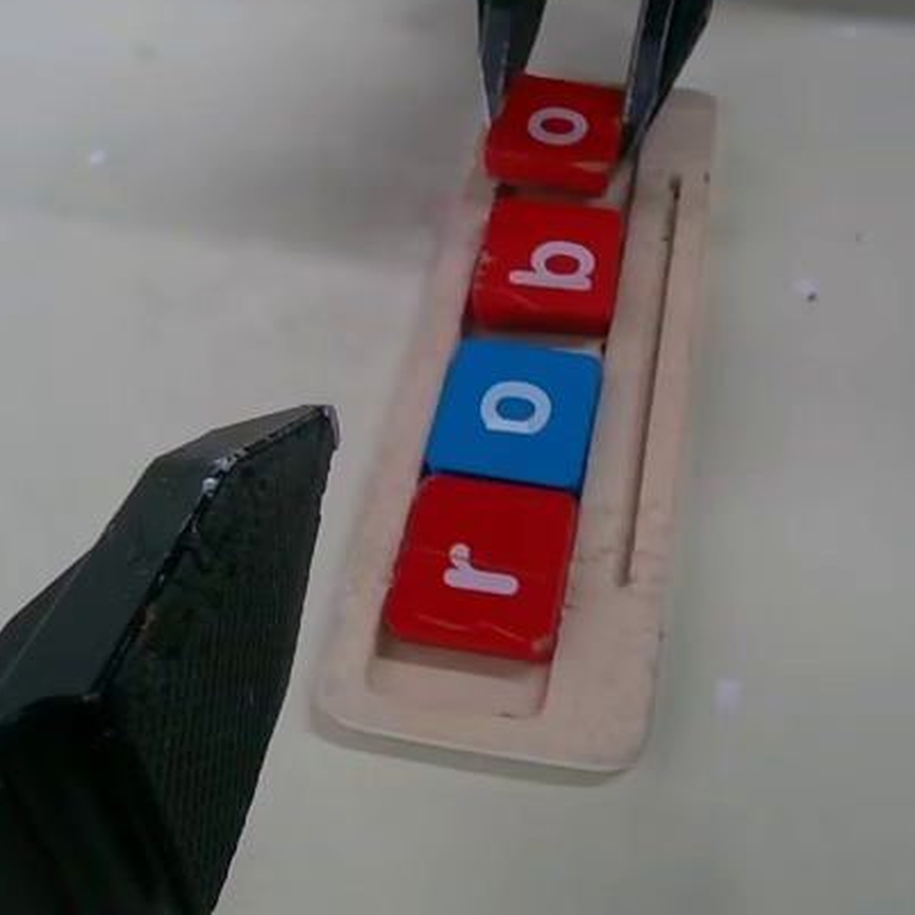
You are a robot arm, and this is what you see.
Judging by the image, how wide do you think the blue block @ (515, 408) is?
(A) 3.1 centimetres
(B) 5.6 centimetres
(A) 3.1 centimetres
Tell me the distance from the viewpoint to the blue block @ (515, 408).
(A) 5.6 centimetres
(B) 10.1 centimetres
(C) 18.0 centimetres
(C) 18.0 centimetres
